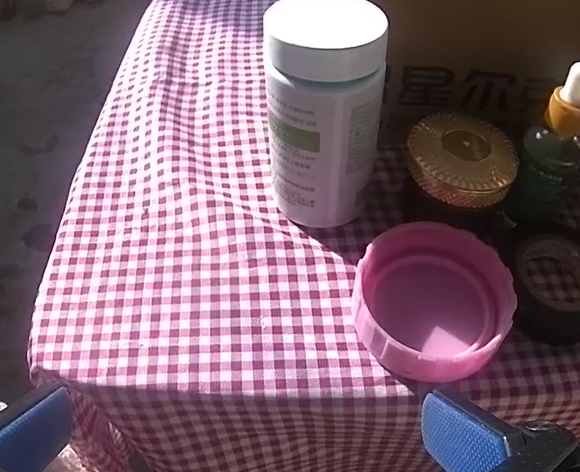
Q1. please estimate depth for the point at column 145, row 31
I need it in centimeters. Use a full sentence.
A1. The picture puts the point at column 145, row 31 at a depth of 39.2 centimeters.

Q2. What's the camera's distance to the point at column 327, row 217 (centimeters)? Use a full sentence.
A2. The distance between the lens and the point at column 327, row 217 is 26.0 centimeters.

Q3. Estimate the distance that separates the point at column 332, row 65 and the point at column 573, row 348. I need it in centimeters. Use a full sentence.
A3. Taking depth into account, the point at column 332, row 65 and the point at column 573, row 348 are 16.5 centimeters apart.

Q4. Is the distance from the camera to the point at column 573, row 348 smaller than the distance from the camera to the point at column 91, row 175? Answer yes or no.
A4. Yes

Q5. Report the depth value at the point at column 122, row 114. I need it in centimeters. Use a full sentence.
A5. The point at column 122, row 114 has a depth from the camera of 32.8 centimeters.

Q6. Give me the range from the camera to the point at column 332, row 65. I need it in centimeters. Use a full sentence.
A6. The point at column 332, row 65 sits 19.8 centimeters from the camera.

